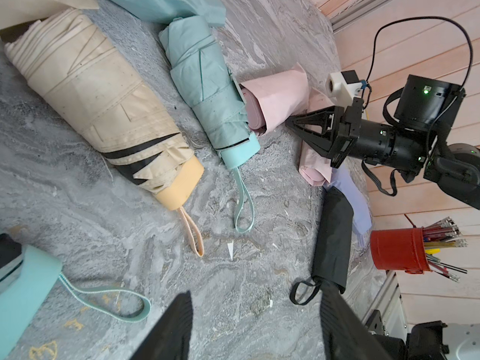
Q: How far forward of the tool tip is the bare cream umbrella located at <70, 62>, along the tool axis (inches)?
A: 4.3 in
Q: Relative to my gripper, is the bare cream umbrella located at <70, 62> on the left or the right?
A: left
